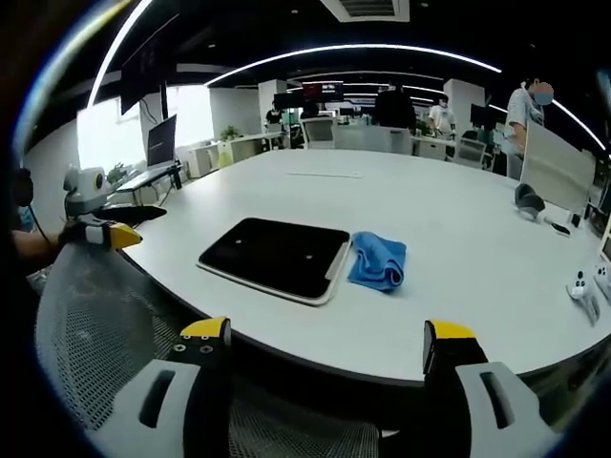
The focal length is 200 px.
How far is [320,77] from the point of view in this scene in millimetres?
5008

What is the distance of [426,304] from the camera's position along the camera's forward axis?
0.202 metres

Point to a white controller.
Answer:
[578,283]

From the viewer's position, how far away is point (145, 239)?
1.218ft

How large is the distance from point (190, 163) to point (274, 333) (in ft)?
16.776

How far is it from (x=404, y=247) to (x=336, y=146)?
3.756 ft

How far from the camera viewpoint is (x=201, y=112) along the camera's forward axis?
13.336 feet

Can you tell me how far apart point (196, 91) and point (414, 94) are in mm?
6432

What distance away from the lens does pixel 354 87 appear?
5.179m

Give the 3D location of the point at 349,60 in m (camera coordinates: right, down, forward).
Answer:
(0.886, -4.599, 3.876)

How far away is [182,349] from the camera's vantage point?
0.066 m

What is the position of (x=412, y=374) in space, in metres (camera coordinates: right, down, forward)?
(0.088, 0.130, 0.134)

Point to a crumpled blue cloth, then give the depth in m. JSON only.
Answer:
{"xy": [379, 262], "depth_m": 0.240}

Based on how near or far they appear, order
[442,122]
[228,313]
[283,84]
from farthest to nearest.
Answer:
[283,84], [442,122], [228,313]

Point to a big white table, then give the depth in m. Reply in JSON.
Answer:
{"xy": [458, 239], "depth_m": 0.309}

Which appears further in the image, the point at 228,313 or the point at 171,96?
the point at 171,96

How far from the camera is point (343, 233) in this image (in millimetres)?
338

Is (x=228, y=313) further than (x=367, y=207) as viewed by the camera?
No

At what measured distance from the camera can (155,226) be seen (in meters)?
0.429

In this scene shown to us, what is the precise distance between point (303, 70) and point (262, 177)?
19.196 feet

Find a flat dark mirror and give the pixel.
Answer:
(276,256)
